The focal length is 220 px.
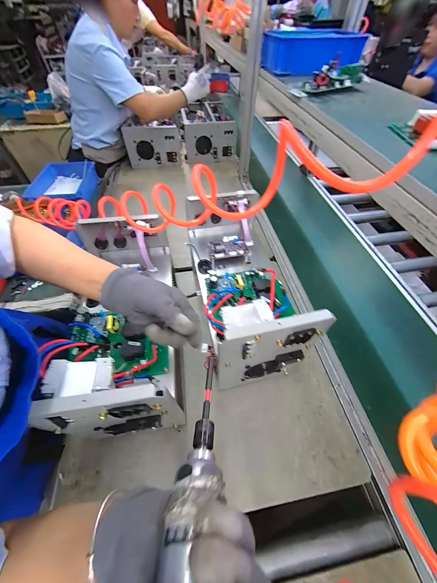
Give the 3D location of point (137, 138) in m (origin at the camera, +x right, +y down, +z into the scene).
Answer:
(-0.391, -0.736, 1.076)

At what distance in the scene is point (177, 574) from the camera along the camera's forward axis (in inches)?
4.93

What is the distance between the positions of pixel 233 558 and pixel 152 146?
1.35m

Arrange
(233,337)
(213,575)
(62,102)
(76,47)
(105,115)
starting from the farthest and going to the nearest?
(62,102) → (105,115) → (76,47) → (233,337) → (213,575)

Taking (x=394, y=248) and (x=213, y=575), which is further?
(x=394, y=248)

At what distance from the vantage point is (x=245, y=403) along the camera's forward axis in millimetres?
510

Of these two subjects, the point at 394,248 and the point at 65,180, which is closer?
the point at 65,180

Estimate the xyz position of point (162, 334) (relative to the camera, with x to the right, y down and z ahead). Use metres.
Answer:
(-0.074, 0.057, 0.295)

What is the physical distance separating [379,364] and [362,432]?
15.2 cm

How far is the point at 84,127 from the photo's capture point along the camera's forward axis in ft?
3.46

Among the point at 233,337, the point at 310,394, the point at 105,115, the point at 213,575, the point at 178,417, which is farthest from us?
the point at 105,115

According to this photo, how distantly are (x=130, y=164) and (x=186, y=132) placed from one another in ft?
1.10

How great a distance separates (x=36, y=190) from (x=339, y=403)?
142.4cm

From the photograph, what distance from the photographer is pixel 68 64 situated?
0.88 m

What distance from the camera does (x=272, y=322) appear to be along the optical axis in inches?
12.78

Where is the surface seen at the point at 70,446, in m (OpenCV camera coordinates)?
(-0.297, 0.311, 0.449)

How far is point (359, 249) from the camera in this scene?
2.673ft

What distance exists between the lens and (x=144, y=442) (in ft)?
1.50

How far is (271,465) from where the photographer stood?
0.44 m

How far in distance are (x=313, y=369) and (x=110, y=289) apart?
0.50m

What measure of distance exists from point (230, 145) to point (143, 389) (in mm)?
1278

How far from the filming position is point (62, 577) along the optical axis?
18.7 centimetres
